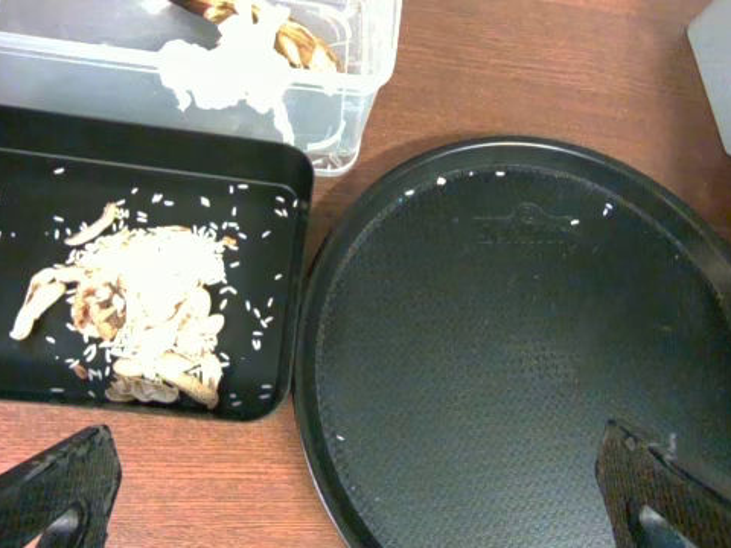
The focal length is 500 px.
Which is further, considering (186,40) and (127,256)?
(186,40)

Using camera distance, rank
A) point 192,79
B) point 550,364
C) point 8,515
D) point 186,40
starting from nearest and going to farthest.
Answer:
point 8,515, point 192,79, point 550,364, point 186,40

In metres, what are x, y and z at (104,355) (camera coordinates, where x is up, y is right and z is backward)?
(-0.053, -0.169, -0.317)

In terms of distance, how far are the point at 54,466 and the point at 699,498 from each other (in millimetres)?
95

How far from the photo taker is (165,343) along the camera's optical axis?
0.320m

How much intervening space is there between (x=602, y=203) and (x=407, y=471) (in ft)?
0.883

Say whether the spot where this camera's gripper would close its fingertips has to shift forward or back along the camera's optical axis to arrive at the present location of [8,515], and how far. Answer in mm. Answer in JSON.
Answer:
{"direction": "back", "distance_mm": 29}

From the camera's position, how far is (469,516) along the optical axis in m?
0.317

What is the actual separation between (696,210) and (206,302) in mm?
415

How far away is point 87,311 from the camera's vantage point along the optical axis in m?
0.312

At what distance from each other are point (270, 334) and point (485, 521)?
0.186m

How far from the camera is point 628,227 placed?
40.8 cm

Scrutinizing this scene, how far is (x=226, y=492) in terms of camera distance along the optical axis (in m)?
0.302

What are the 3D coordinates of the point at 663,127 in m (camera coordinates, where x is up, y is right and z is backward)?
(0.137, 0.277, -0.460)

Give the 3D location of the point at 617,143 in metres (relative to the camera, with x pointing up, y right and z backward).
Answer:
(0.117, 0.226, -0.444)

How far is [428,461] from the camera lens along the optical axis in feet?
1.065

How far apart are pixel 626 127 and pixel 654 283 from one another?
15.5cm

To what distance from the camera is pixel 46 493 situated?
73 millimetres

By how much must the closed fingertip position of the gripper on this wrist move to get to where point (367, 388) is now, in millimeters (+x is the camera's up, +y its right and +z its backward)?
(-44, 3, -240)

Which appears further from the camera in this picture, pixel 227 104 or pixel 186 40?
pixel 186 40

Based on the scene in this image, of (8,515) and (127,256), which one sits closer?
(8,515)

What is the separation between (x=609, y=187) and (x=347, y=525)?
33.4 centimetres

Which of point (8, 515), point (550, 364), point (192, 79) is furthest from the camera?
point (550, 364)

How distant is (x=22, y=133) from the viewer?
0.345m

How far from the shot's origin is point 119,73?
0.308 meters

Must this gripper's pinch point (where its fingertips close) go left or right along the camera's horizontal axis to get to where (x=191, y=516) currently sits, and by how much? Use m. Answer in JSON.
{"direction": "left", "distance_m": 0.103}

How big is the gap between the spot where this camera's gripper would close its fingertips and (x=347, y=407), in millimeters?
240
